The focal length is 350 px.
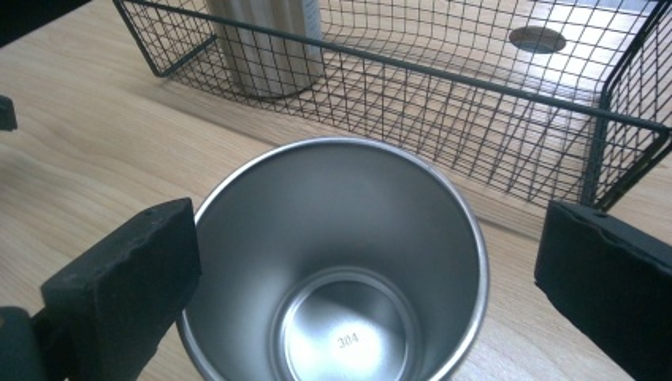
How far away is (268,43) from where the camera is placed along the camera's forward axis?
10.24 inches

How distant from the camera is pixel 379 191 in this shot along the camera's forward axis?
0.11 m

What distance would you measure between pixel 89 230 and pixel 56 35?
0.33 metres

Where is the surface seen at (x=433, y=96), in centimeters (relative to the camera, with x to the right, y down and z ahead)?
(8.2, -7.9, 28.8)

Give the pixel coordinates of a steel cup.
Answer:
[341,262]

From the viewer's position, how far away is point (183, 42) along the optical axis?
1.246 ft

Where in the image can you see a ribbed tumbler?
[265, 48]

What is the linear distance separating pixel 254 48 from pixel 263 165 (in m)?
0.19

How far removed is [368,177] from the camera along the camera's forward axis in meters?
0.11

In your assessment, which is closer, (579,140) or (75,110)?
(579,140)

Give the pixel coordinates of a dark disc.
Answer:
[536, 38]

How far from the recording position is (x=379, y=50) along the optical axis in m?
0.34

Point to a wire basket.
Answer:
[442,72]

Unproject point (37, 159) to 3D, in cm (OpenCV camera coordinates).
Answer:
(-24.6, -2.5, 28.2)

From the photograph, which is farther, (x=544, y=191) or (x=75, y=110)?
(x=75, y=110)

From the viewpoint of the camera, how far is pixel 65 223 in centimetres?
23.9

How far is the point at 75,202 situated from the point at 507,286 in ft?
0.96

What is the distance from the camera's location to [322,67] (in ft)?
1.03

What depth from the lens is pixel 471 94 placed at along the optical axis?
287mm

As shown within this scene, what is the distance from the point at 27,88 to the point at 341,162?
40.9 cm

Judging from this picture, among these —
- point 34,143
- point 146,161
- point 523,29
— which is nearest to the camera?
point 146,161
